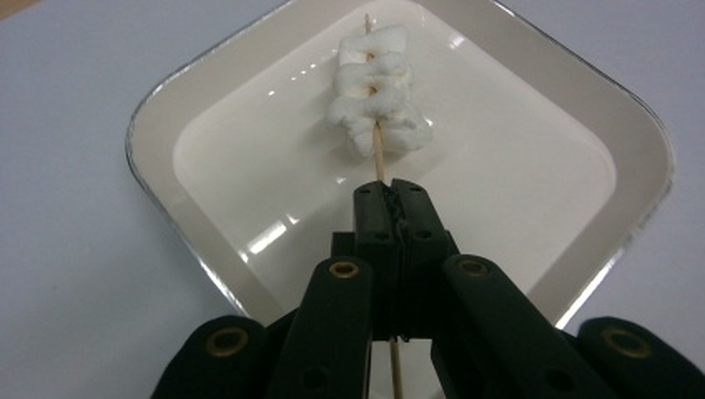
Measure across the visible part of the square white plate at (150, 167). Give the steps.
Real size ~ 18.4 cm
Edge pixels: (130, 162), (672, 162)
Size in pixels = 672 - 130 = 542 px
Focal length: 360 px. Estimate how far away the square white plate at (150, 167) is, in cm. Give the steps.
Depth = focal length * real size / size in pixels = 360 * 18.4 / 542 = 12.2 cm
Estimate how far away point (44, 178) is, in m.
0.142
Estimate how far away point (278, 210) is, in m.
0.135
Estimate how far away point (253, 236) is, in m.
0.131
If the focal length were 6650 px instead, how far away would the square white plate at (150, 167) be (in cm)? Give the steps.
Depth = focal length * real size / size in pixels = 6650 * 18.4 / 542 = 225.8 cm
